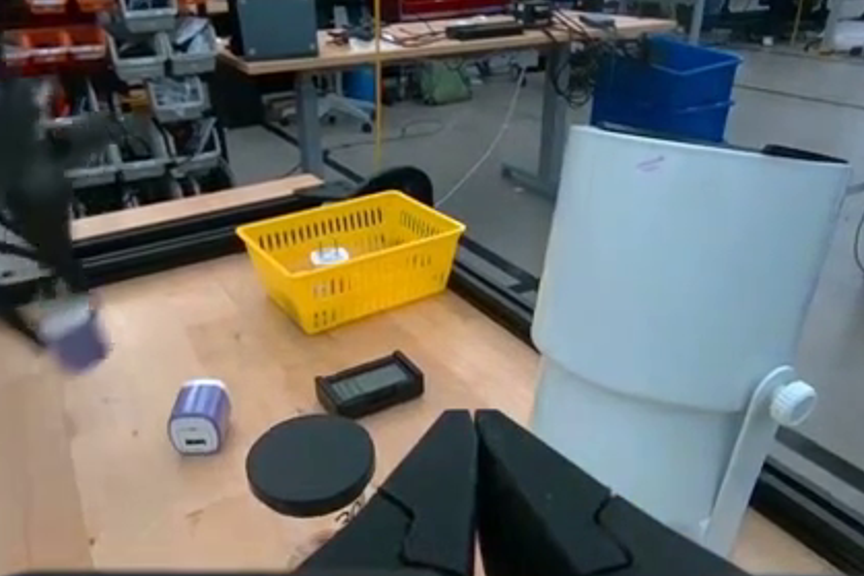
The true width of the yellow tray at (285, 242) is sixteen centimetres.
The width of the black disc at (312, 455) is five centimetres.
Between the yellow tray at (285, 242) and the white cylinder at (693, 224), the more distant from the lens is the yellow tray.
